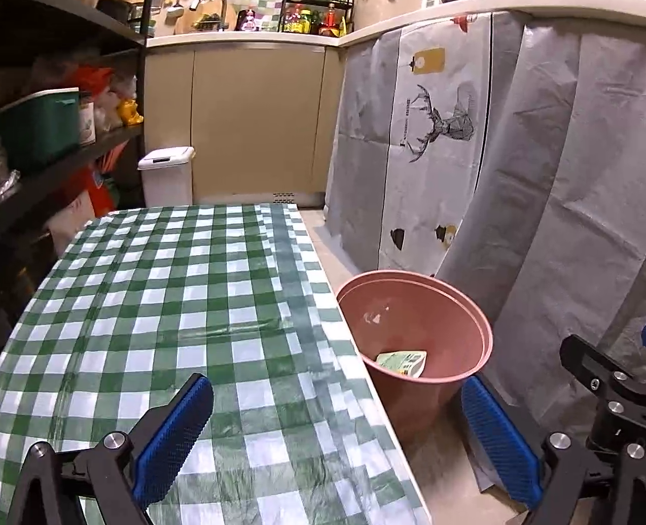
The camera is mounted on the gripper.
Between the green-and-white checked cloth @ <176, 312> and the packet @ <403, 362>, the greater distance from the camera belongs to the packet.
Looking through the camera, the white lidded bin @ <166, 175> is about 99cm away.
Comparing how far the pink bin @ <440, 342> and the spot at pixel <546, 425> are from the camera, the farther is the pink bin @ <440, 342>.
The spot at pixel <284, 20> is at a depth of 136cm.
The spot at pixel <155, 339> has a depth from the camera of 31cm.
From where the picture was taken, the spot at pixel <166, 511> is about 15cm away.
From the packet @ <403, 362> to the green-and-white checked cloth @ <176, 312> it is 39cm.
